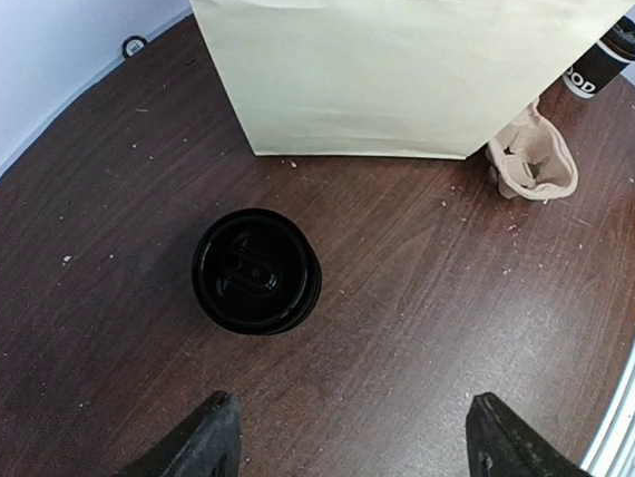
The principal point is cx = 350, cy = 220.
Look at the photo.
<question>hey, could you tell me where the black domed lid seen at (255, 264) is compared to the gripper's fingertips? i'd like x, y, z in inches, with the camera's axes being x forward, y left, z up.</question>
<answer>(7.0, 2.8, 0.8)</answer>
